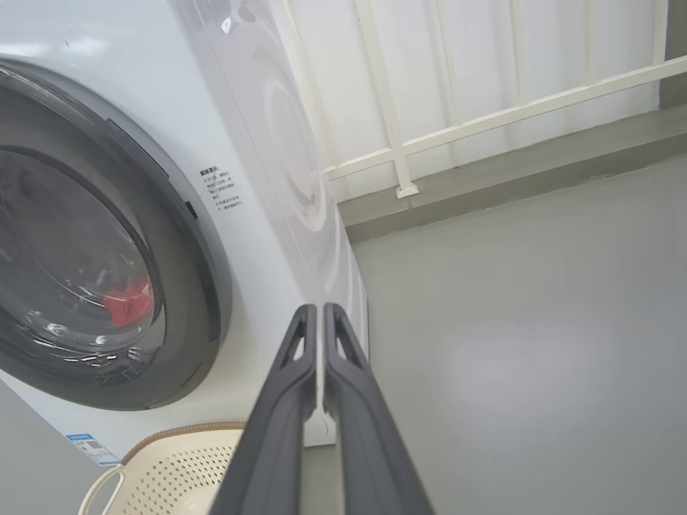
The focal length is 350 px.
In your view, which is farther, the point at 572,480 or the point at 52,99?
the point at 572,480

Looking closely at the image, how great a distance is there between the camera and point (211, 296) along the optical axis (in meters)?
0.39

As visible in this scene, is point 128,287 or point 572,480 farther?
point 128,287

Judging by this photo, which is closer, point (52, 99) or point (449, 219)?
point (52, 99)

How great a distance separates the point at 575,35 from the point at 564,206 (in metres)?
0.54

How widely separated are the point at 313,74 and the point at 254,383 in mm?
1103

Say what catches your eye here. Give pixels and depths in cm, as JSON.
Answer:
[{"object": "white railing", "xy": [497, 119], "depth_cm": 127.0}]

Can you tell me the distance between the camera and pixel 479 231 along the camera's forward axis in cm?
114.2

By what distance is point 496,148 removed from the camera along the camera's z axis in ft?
4.69

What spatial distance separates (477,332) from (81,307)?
0.78 m

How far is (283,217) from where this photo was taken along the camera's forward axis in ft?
1.46

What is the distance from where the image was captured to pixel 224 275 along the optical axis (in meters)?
0.40

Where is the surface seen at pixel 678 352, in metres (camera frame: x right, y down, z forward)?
(0.550, 0.157, 0.597)

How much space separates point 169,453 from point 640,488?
0.71 m

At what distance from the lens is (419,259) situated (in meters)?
1.11

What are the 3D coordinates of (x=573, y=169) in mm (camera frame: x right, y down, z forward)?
(714, -274, 1178)

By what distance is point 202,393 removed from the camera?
0.54 m

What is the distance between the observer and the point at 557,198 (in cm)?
116.5
